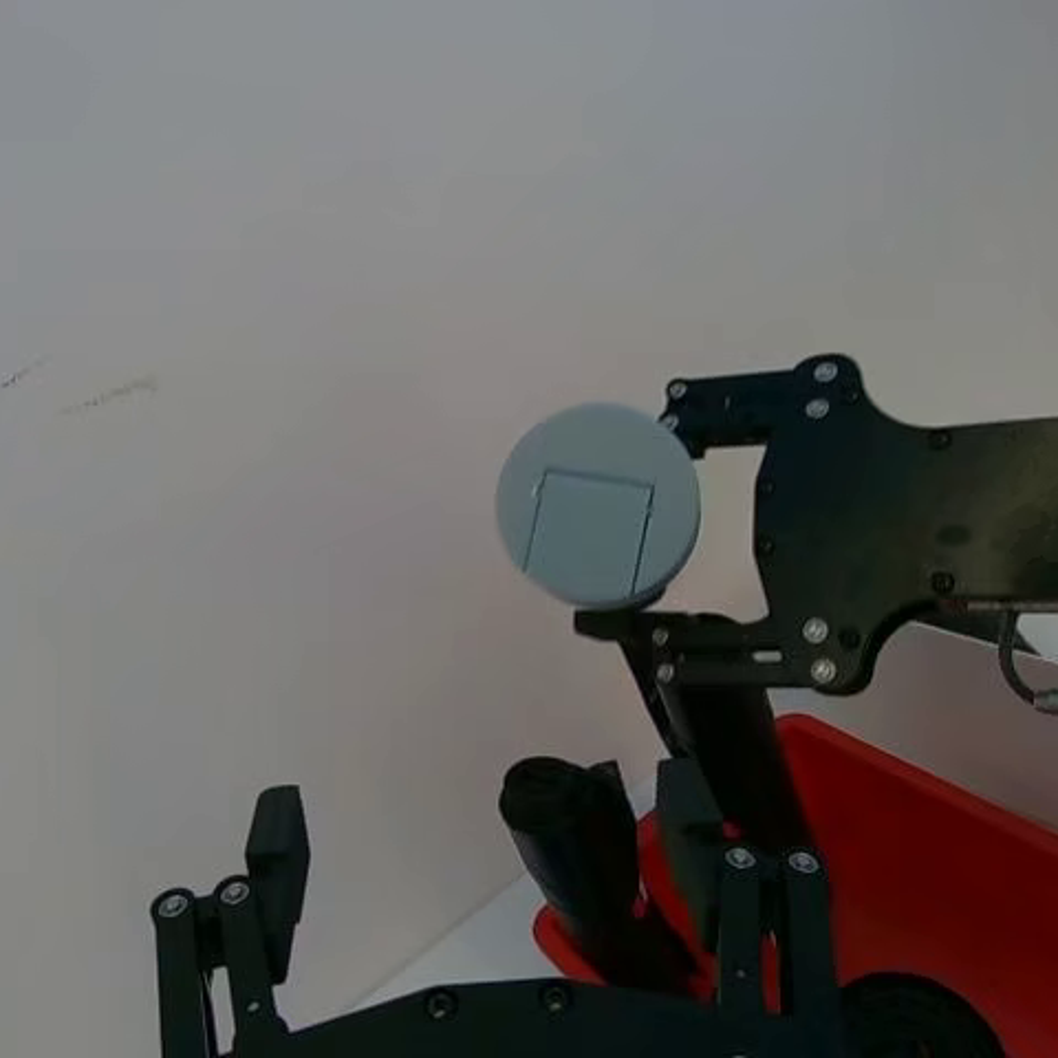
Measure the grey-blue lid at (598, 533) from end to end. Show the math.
True span ≈ 5.0 cm
Edge pixels: (598, 404), (598, 607)
Span in the image = 607 - 404 = 203 px
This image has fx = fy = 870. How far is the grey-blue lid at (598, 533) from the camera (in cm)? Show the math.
Distance = focal length * true span / span in the image = 870 * 5.0 / 203 = 21.4 cm
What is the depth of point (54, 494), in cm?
36.5
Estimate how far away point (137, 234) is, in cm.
36.1
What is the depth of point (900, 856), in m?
0.415
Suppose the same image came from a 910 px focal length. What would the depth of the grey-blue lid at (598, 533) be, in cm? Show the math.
Distance = focal length * true span / span in the image = 910 * 5.0 / 203 = 22.4 cm
